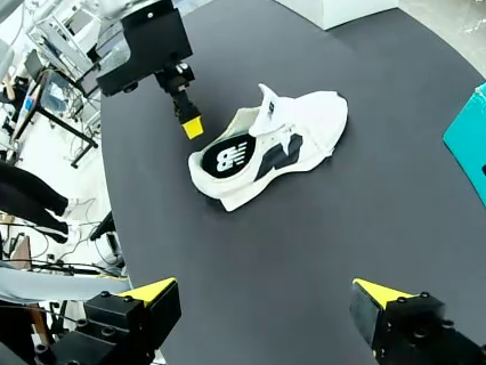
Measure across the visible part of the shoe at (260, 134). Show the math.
Actual size ≈ 14.1 cm
Opposite edges: (237, 111), (299, 172)
Apparent size = √((299 - 237)² + (172 - 111)²) = 87 px
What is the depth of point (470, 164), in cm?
31.3
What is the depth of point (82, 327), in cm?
5.6
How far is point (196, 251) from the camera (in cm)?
41.1
